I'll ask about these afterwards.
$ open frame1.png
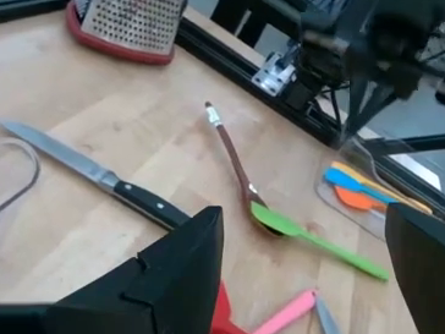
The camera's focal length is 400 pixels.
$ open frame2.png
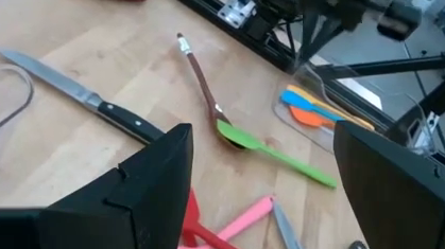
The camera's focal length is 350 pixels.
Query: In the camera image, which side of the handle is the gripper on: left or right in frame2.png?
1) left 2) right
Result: 2)
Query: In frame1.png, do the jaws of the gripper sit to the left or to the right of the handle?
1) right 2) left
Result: 1)
